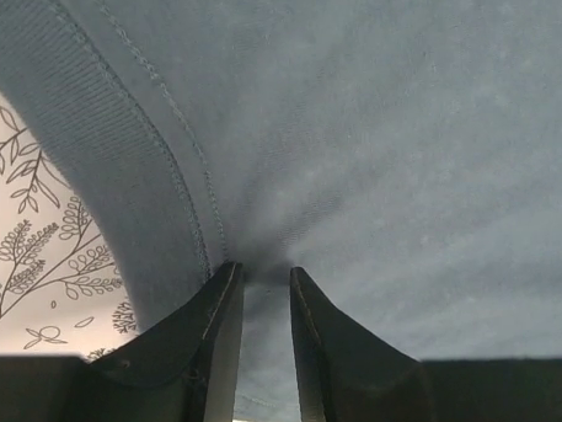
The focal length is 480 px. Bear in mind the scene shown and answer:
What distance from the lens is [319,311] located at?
0.10m

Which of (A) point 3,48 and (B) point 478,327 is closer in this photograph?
(A) point 3,48

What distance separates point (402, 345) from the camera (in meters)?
0.20

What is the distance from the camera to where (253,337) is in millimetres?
168

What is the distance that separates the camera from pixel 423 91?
12.6cm

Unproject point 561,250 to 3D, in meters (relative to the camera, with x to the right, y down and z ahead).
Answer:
(0.103, 0.014, 0.178)

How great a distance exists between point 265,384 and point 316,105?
0.11 meters

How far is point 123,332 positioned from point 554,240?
15.2cm

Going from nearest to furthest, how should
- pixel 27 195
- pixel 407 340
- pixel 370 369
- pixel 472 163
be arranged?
1. pixel 370 369
2. pixel 27 195
3. pixel 472 163
4. pixel 407 340

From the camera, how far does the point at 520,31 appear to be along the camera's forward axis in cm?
12.3

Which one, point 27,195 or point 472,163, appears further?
point 472,163

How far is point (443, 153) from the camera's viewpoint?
5.50 inches

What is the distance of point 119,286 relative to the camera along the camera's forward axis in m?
0.14

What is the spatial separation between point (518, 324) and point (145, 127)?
6.70 inches

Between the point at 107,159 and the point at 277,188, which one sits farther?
the point at 277,188

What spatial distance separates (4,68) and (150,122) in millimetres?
32

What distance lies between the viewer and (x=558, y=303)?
0.651ft

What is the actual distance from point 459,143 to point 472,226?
0.114ft

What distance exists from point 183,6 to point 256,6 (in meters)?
0.01

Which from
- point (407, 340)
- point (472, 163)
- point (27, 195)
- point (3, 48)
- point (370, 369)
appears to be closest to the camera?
point (370, 369)

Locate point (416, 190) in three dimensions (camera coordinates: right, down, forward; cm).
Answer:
(4.0, -0.6, 14.6)

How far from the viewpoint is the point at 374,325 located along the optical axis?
0.18m

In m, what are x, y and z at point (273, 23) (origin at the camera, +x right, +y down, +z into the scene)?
(-0.002, -0.041, 0.106)
